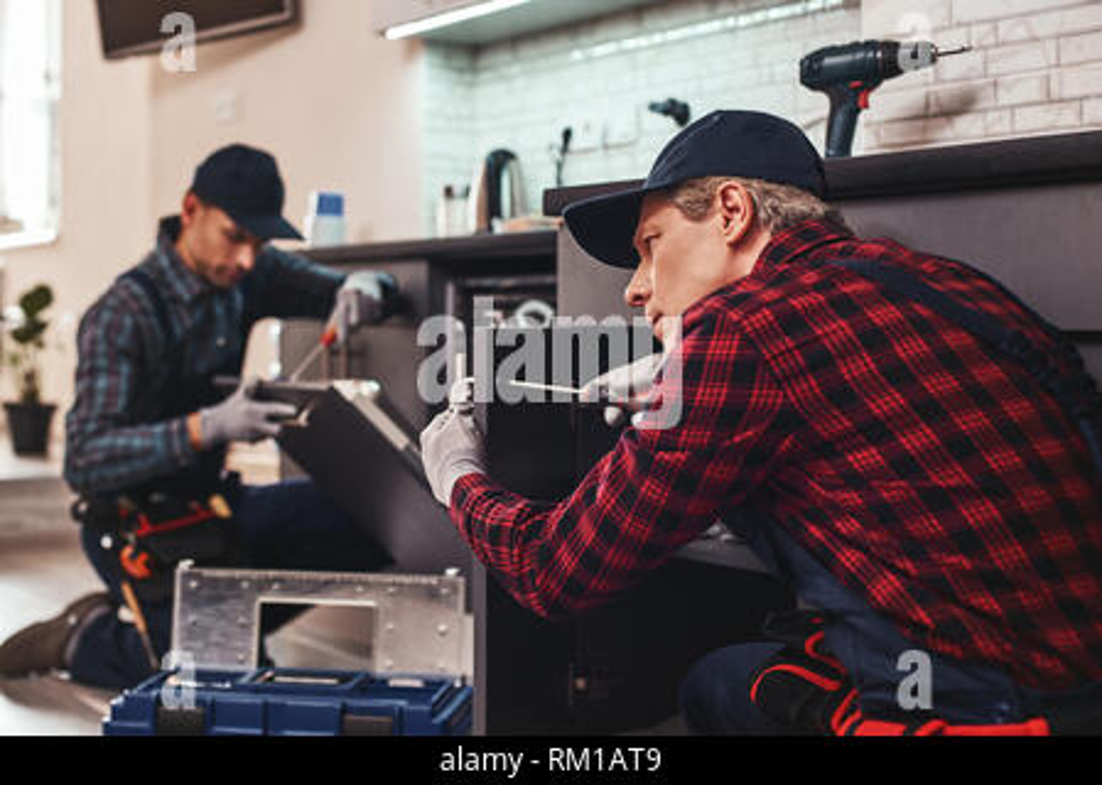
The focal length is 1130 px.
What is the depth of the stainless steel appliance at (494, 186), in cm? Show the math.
Endpoints: (493, 148), (493, 231)
Physical span ≈ 26.7 cm
Span in the image = 231 - 148 = 83 px
Depth = focal length × physical span / span in the image = 1130 × 26.7 / 83 = 363.5 cm
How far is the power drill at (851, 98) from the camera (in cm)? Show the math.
Endpoints: (837, 157), (966, 45)
Physical span ≈ 32.6 cm
Span in the image = √((966 - 837)² + (157 - 45)²) = 171 px
Depth = focal length × physical span / span in the image = 1130 × 32.6 / 171 = 215.4 cm
